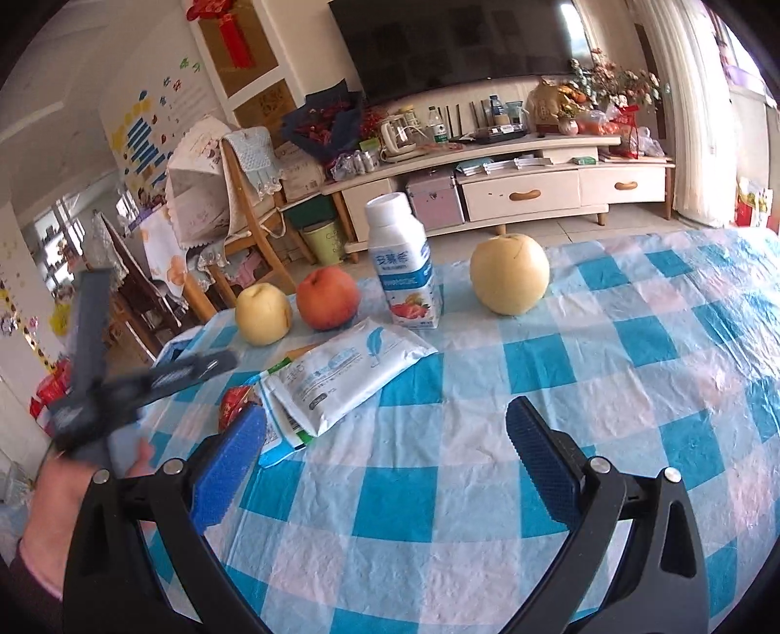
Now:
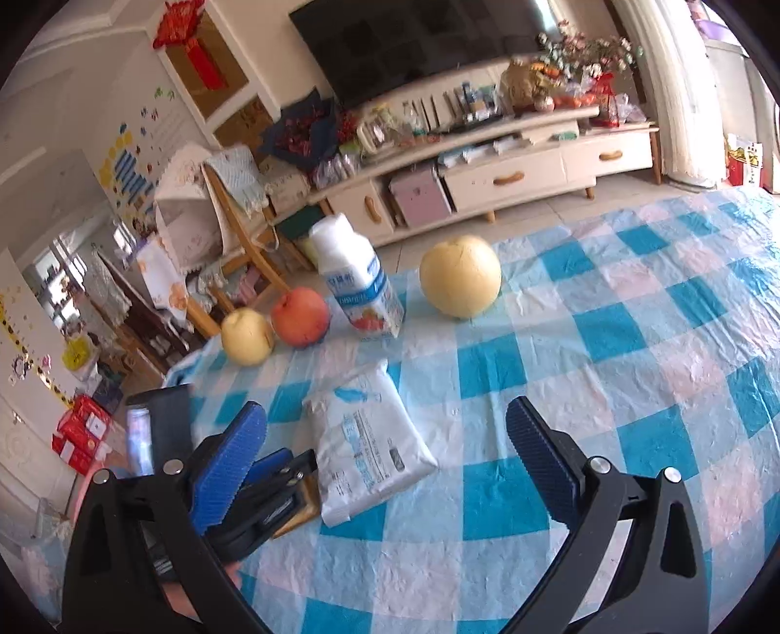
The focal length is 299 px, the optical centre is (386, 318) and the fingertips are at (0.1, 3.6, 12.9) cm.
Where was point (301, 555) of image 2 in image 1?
[327, 559]
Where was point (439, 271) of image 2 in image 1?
[495, 264]
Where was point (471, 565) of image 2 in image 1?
[531, 563]
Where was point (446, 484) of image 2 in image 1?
[502, 479]
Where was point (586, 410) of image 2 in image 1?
[631, 410]
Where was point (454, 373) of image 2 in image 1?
[501, 368]
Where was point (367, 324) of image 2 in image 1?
[407, 311]
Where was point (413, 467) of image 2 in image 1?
[465, 461]
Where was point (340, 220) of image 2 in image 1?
[399, 197]
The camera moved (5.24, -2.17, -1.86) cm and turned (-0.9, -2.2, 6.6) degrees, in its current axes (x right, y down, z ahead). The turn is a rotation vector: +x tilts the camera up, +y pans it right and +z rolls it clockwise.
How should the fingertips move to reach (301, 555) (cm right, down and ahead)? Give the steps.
In image 1: (327, 559)
Lens distortion: too large to triangulate
Depth: about 17.5 cm
Right of the camera: about -6.7 cm
Down from the camera: about 18.9 cm
Offset = (right, down, depth) - fingertips = (-6.7, 18.9, 17.5) - (0.1, 3.6, 12.9) = (-6.8, 15.3, 4.6) cm
Would the fingertips close on that exact spot? no
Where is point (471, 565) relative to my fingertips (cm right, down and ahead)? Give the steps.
In image 1: (531, 563)
Lens distortion: too large to triangulate
Depth: about 13.2 cm
Right of the camera: about 5.3 cm
Down from the camera: about 15.3 cm
Offset = (right, down, depth) - fingertips = (5.3, 15.3, 13.2) - (0.1, 3.6, 12.9) = (5.2, 11.7, 0.3) cm
Would the fingertips close on that exact spot? no
